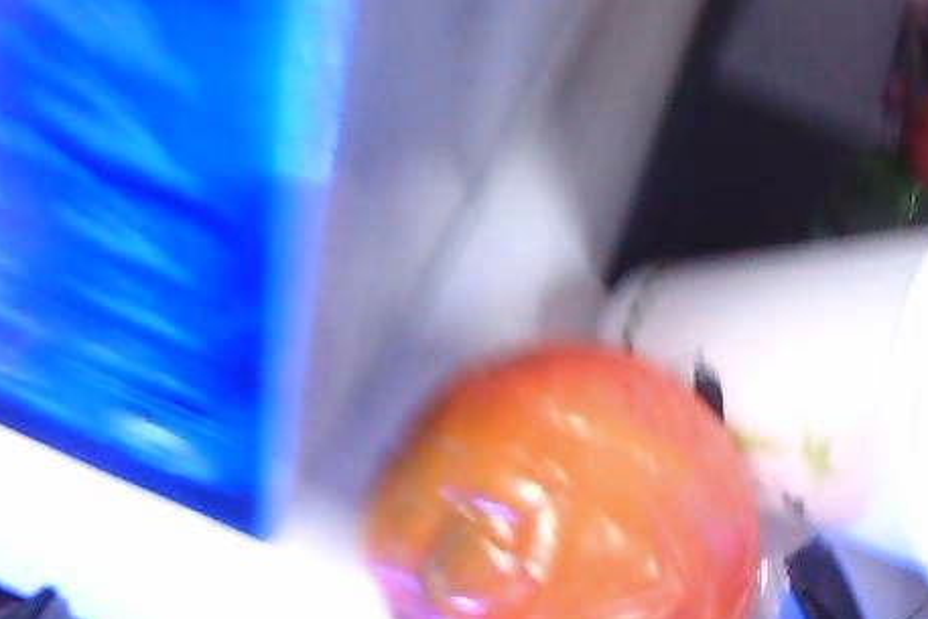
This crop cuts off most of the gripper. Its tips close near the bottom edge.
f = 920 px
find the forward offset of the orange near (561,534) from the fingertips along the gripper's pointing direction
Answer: 4.4cm
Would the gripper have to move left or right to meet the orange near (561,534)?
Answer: right
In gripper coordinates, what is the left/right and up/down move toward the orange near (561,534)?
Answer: 1.6cm to the right / 4.2cm down
